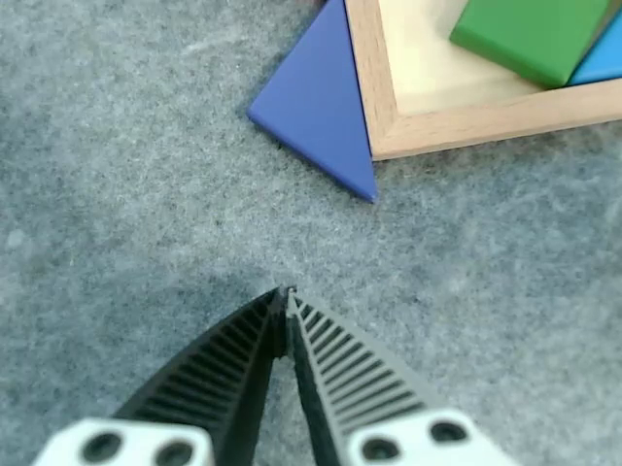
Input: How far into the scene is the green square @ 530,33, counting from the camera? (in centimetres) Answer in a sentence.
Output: The z-distance from the camera to the green square @ 530,33 is 12.4cm.
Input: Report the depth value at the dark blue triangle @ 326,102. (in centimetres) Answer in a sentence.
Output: As far as I can tell, the dark blue triangle @ 326,102 is 12.8cm from the camera.
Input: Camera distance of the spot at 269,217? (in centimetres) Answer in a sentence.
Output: Relative to the camera, the spot at 269,217 sits at a depth of 13.6cm.
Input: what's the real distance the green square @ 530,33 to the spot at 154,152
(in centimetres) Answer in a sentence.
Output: The green square @ 530,33 and the spot at 154,152 sit about 11.7cm from each other.
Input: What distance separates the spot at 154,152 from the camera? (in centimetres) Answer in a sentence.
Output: In this image, the depth of the spot at 154,152 is roughly 14.0cm.
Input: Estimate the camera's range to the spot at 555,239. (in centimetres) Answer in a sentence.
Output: In camera coordinates, the spot at 555,239 has a depth of 12.7cm.
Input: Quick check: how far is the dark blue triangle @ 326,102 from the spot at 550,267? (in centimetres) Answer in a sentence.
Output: The dark blue triangle @ 326,102 and the spot at 550,267 are 8.0cm apart.
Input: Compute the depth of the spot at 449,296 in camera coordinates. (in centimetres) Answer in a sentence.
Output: The camera's distance to the spot at 449,296 comes out to 12.8cm.
